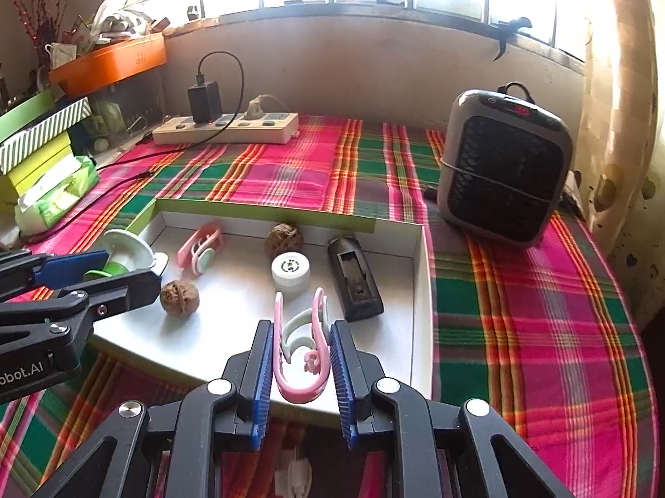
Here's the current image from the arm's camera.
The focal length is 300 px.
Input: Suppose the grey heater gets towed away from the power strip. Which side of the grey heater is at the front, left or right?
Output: right
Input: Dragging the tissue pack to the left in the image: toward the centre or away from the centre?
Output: away from the centre
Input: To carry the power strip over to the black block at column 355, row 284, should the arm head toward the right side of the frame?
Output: yes
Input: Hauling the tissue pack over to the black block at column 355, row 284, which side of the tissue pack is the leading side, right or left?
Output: right
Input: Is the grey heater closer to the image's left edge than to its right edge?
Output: no
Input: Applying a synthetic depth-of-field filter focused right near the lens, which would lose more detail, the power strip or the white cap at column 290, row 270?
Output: the power strip
